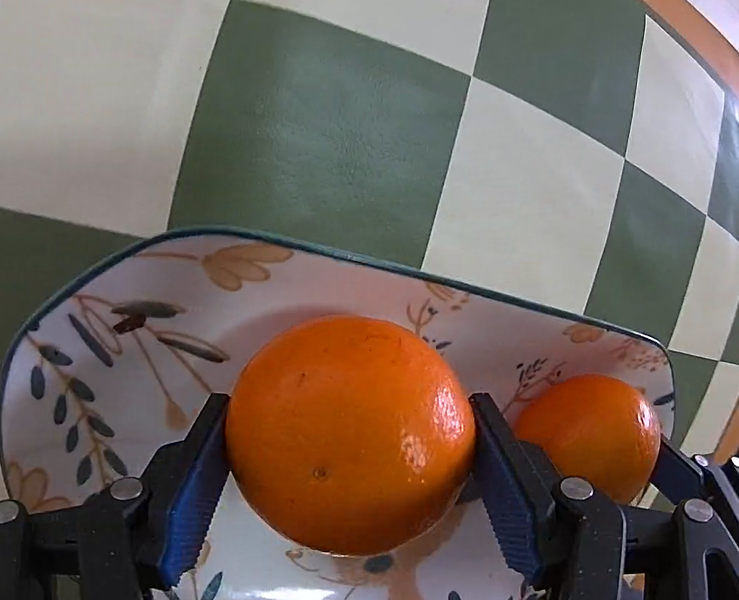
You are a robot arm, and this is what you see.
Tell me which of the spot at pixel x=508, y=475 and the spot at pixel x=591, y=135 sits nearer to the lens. spot at pixel x=508, y=475
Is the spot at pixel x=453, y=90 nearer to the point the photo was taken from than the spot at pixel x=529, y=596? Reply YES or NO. YES
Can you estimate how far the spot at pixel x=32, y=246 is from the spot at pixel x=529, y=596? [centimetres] 27.2
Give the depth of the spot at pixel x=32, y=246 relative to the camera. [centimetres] 10.9
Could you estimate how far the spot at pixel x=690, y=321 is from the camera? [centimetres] 20.9
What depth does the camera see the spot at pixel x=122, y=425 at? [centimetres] 12.1
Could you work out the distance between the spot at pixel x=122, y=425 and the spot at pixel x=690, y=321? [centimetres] 28.0
